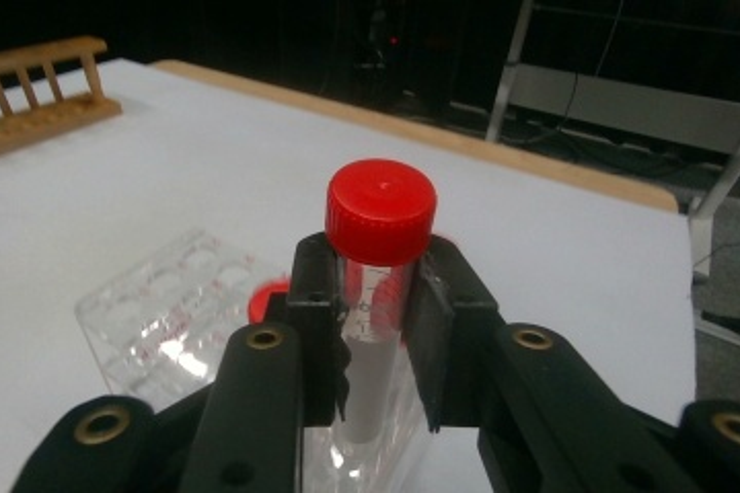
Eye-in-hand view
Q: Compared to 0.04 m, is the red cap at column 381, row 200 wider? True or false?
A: false
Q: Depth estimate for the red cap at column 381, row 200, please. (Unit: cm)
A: About 8.2 cm.
